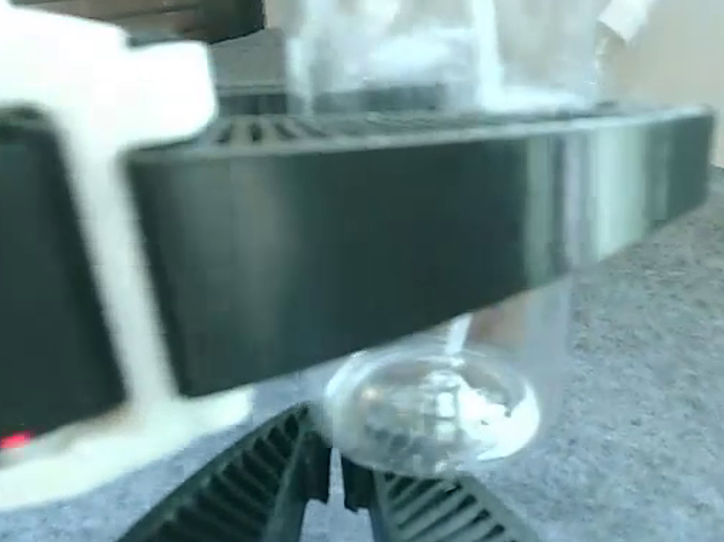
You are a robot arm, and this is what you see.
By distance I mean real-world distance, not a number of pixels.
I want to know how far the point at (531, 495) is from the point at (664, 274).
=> 0.163 m or so.
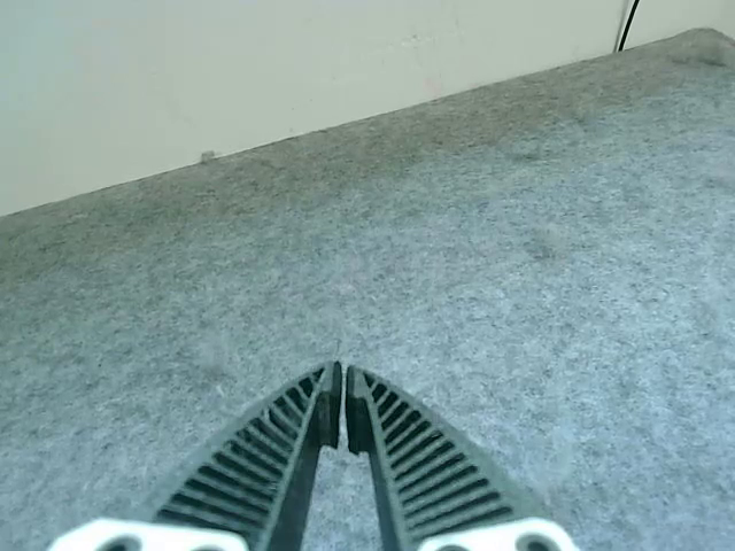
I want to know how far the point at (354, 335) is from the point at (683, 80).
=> 0.359 m or so.
